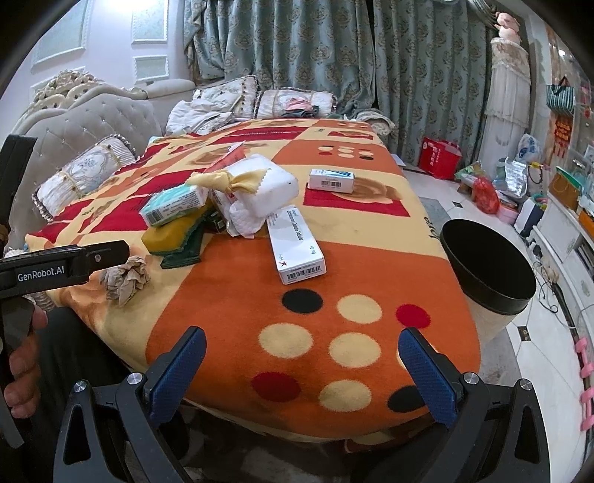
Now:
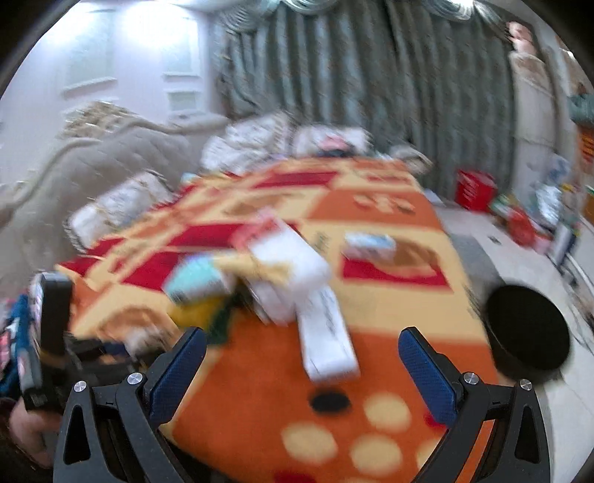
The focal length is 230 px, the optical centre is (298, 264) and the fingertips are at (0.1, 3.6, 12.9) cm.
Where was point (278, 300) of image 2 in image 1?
[246, 211]
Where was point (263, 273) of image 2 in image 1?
[234, 183]
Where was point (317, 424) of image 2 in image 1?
[292, 321]
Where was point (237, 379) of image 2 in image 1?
[209, 288]
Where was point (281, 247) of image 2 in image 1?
[252, 163]
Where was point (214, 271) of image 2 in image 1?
[188, 187]
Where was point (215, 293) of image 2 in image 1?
[189, 206]
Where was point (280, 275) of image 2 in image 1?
[250, 183]
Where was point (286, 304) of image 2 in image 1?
[255, 214]
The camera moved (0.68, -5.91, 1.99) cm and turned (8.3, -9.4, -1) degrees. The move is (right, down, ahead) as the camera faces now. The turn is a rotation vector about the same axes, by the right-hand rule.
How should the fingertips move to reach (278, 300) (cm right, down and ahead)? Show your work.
Same point in image 1: (246, 211)
Lens distortion: small
Without the rotation = (246, 211) rotated by (-8.3, 9.4, 1) degrees = (286, 246)
Parallax in y = 246 - 300 = -54 px
Pixels from centre = 246 - 264 = -18 px
Depth = (focal length * move down - pixels from centre * move ahead) / parallax = (230 * (-5.91) - (-18) * 1.99) / (-54) = (-1359.3 - (-35.82)) / (-54) = -1323.48 / (-54) = 24.5 cm
Right of the camera = (x - centre x) * depth / focal length = (278 - 298) * 24.5 / 230 = -2.1 cm
Down from the camera = (y - centre y) * depth / focal length = (300 - 264) * 24.5 / 230 = 3.8 cm
From the fingertips = (right, down, depth) - fingertips = (-2.1, 3.8, 24.5) - (0.1, 3.6, 12.9) = (-2.2, 0.2, 11.6) cm
Between the fingers? no
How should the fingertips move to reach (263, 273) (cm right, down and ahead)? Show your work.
Same point in image 1: (234, 183)
Lens distortion: too large to triangulate
Depth ≈ 21.0 cm
Right of the camera = (x - centre x) * depth / focal length = (263 - 298) * 21.0 / 230 = -3.2 cm
Down from the camera = (y - centre y) * depth / focal length = (273 - 264) * 21.0 / 230 = 0.8 cm
From the fingertips = (right, down, depth) - fingertips = (-3.2, 0.8, 21.0) - (0.1, 3.6, 12.9) = (-3.3, -2.8, 8.1) cm
Between the fingers? no
